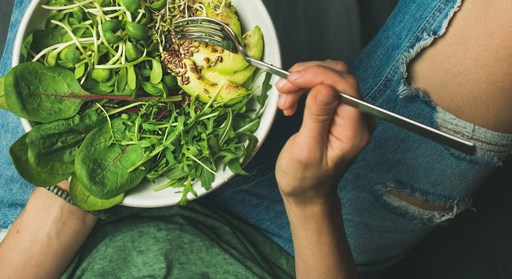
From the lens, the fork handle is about 30.9 centimetres away.
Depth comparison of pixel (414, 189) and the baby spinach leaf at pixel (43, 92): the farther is pixel (414, 189).
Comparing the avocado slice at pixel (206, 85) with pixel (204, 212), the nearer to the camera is the avocado slice at pixel (206, 85).
